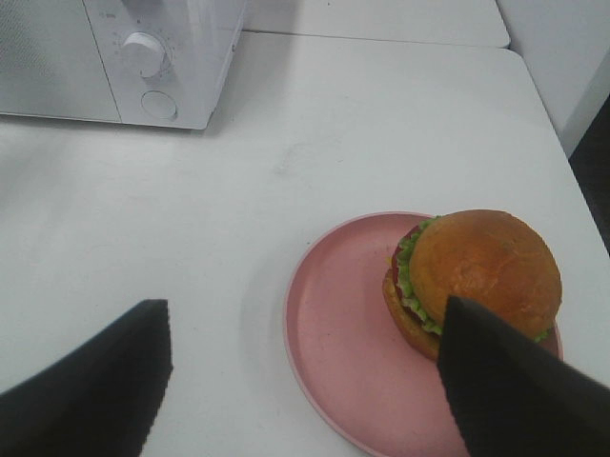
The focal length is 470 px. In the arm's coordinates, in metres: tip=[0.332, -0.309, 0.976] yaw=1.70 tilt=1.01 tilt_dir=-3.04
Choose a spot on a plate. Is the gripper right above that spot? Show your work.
Plate: at (335, 351)
Spot straight below the gripper: below the image
Gap right in the image ≈ 0.038 m
Gap up in the image ≈ 0.086 m
Image right, in the arm's axes = (cos(yaw), sin(yaw)) = (cos(1.70), sin(1.70)) = (-0.129, 0.992)
Image up, in the arm's axes = (-sin(yaw), cos(yaw)) = (-0.992, -0.129)
Move = gap right × image right + gap up × image up = 0.038 × (-0.129, 0.992) + 0.086 × (-0.992, -0.129) = (-0.090, 0.027) m
Goal = tip + move = (0.332, -0.309) + (-0.090, 0.027) = (0.242, -0.282) m
Distance to move = √((-0.090)² + 0.027²) = 0.094 m
Lined up (within 0.02 m)? 0.094 ≥ 0.02, so no
